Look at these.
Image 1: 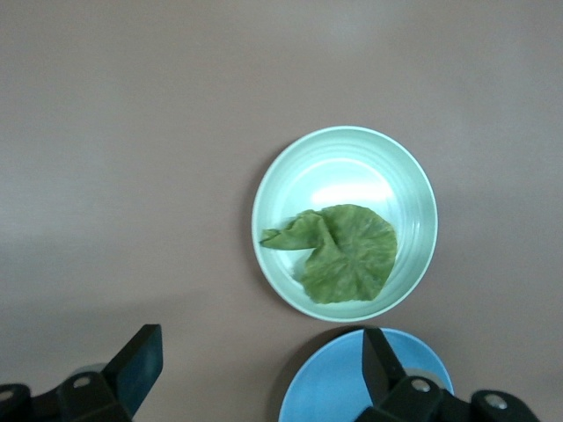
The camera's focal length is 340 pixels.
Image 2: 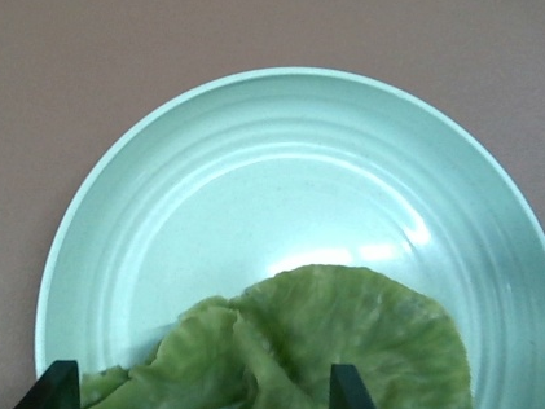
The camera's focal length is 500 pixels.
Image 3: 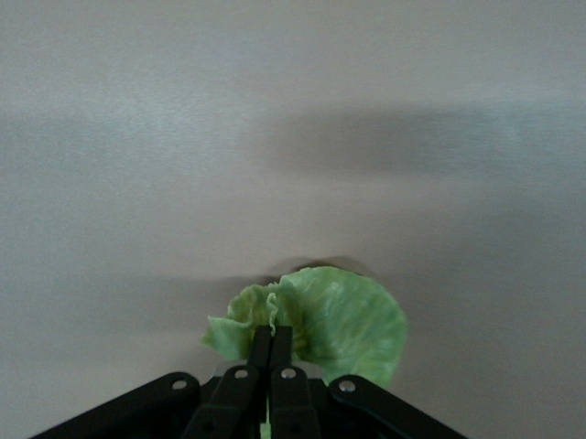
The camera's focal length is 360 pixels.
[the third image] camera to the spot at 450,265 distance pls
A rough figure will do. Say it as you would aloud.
Nineteen centimetres
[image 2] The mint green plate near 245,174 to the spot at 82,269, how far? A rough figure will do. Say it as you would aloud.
Eight centimetres
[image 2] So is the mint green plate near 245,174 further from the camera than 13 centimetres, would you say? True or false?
True
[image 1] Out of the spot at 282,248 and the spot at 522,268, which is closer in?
The spot at 282,248
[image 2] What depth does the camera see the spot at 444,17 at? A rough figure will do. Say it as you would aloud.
Twenty-six centimetres
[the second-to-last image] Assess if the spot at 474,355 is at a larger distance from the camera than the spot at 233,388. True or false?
True
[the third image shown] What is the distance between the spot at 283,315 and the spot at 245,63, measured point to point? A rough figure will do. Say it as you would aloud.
Twelve centimetres
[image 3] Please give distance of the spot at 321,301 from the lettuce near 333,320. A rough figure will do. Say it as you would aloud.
One centimetre
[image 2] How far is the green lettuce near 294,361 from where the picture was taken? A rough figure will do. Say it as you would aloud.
Eighteen centimetres
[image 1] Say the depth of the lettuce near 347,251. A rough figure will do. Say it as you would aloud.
Thirty-five centimetres
